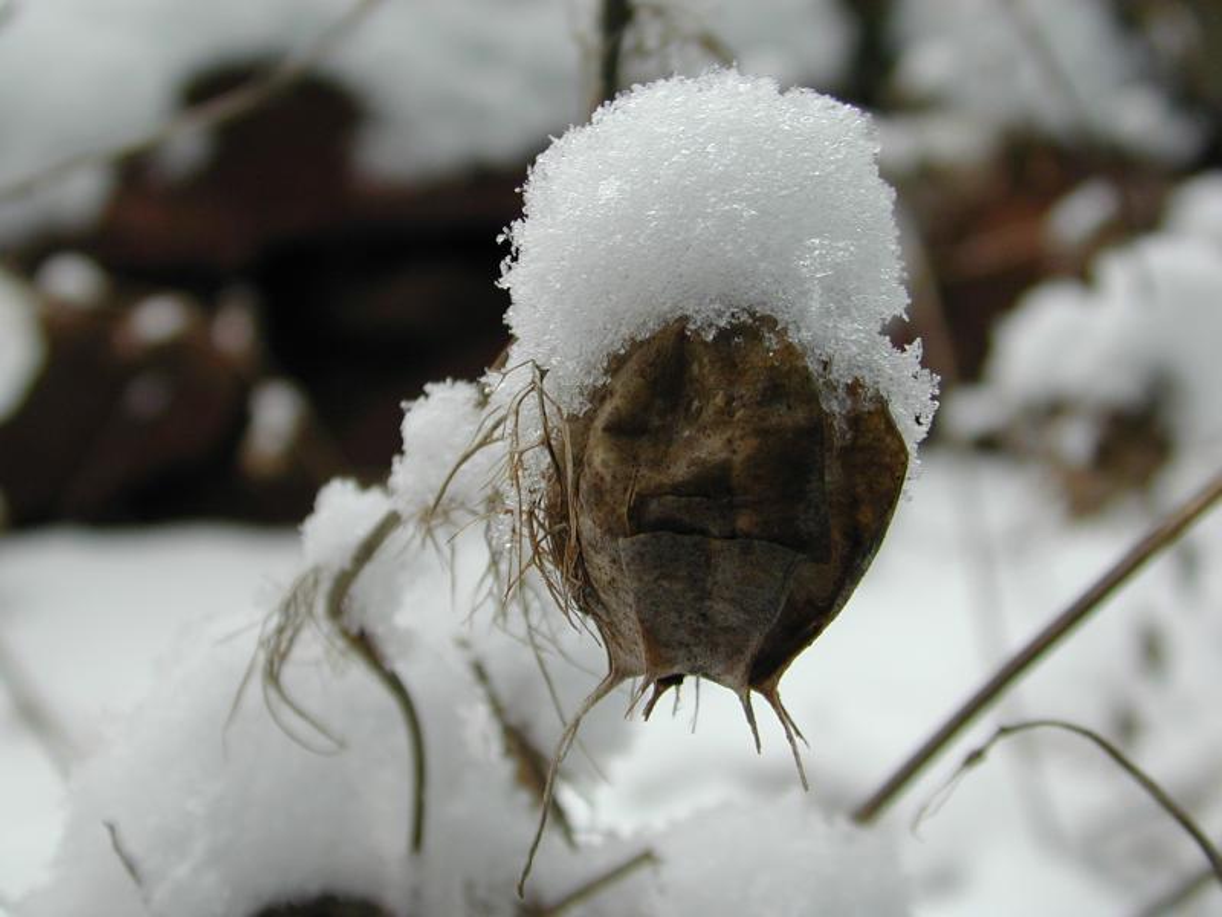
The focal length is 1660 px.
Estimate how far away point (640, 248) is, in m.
0.108
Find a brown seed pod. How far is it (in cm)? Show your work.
Position in the image: (715, 509)
Opposite edges: (527, 867), (793, 344)
Size in pixels = sqrt((793 - 527)**2 + (867 - 344)**2) = 587 px
Real size ~ 3.7 cm
Depth = focal length * real size / size in pixels = 1660 * 3.7 / 587 = 10.5 cm
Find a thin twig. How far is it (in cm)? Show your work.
Position in the image: (379, 664)
Opposite edges: (361, 541), (422, 847)
Size in pixels = sqrt((422 - 361)**2 + (847 - 541)**2) = 312 px
Real size ~ 2.4 cm
Depth = focal length * real size / size in pixels = 1660 * 2.4 / 312 = 12.8 cm
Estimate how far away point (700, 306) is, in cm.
10.5
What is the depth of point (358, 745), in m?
0.139
